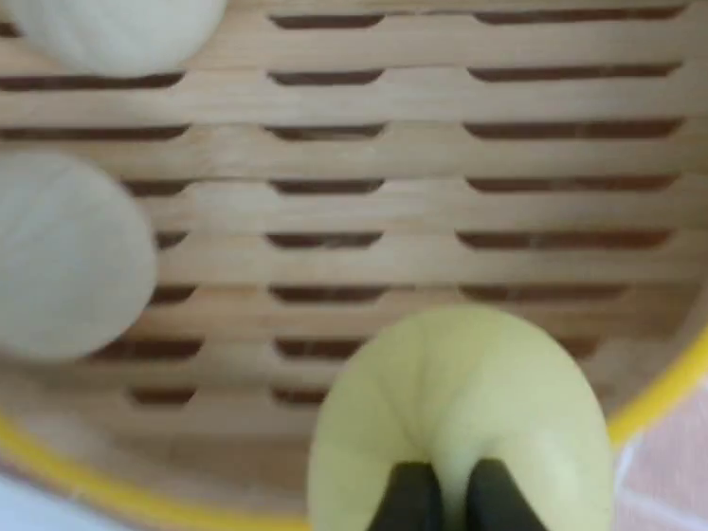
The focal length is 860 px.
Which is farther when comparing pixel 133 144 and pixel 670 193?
pixel 133 144

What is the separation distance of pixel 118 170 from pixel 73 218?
0.02 meters

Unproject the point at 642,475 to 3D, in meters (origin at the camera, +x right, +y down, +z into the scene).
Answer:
(0.083, 0.060, 0.240)

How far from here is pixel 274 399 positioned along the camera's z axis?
0.741 feet

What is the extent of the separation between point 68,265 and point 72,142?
38 millimetres

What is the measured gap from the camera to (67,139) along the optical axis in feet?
0.78

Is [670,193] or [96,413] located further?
[96,413]

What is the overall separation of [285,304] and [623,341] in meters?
0.09

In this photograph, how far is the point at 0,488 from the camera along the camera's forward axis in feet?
0.86

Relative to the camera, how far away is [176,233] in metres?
0.23

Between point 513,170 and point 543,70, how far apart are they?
0.086 feet

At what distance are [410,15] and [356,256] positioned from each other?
64 millimetres

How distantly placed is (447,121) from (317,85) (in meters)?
0.04

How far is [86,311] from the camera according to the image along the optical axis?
219 millimetres

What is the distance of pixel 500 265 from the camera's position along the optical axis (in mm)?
216

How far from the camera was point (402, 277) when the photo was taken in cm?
22.0

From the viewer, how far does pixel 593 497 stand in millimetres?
114

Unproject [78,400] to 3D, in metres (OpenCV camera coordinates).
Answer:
(-0.073, 0.036, 0.233)

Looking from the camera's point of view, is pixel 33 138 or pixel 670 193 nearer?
pixel 670 193

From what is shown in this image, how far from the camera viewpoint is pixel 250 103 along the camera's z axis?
23.2cm

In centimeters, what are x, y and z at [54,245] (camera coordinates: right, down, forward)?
(-7.3, -0.5, 21.7)
